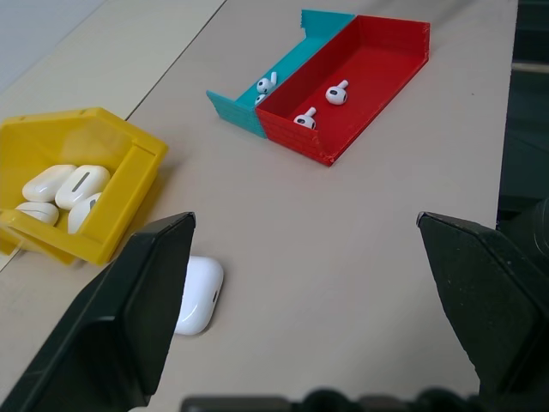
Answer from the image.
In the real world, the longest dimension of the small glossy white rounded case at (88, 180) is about 5.0 cm.
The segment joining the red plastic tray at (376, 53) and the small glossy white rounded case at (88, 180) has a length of 28.5 cm.
